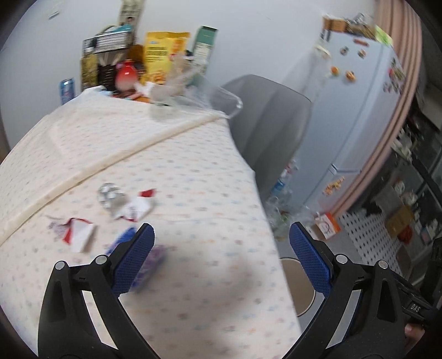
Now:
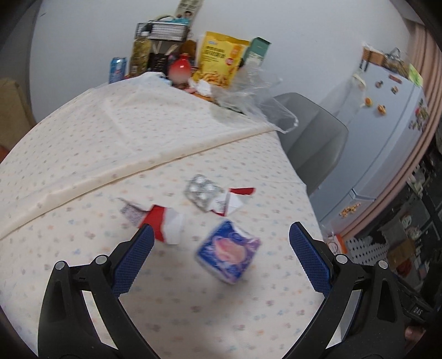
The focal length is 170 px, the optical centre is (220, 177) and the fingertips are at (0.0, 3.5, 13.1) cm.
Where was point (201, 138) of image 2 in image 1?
[128, 143]
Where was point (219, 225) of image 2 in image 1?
[122, 232]
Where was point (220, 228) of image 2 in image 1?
[122, 235]
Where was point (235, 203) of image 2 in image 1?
[142, 207]
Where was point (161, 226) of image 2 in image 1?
[70, 237]
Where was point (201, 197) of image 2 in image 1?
[105, 205]
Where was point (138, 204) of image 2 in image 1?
[64, 219]
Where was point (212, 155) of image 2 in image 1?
[138, 158]
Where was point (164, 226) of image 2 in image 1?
[73, 237]
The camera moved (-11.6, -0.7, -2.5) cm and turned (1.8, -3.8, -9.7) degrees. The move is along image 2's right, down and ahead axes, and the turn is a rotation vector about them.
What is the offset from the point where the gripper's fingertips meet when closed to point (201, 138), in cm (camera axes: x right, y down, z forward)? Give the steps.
Same point in image 1: (128, 143)
Lens distortion: too large to triangulate
Depth ≈ 33.8 cm
Right of the camera = (x - centre x) × depth / focal length = (201 - 220) × 33.8 / 170 = -3.8 cm
Down from the camera = (y - centre y) × depth / focal length = (138 - 177) × 33.8 / 170 = -7.8 cm
From the fingertips = (right, down, depth) - fingertips = (-3.8, -7.8, 33.8) - (0.0, 3.5, 13.1) = (-3.8, -11.3, 20.7) cm
If I closed now, would that point be between the fingertips? no
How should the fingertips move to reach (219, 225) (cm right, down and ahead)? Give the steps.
Same point in image 1: (122, 232)
Lens distortion: too large to triangulate
Depth ≈ 20.7 cm
Right of the camera ≈ -0.1 cm
Down from the camera ≈ 6.1 cm
From the fingertips = (right, down, depth) - fingertips = (-0.1, 6.1, 20.7) - (0.0, 3.5, 13.1) = (-0.1, 2.6, 7.6) cm
If I closed now, would that point be between the fingertips? no
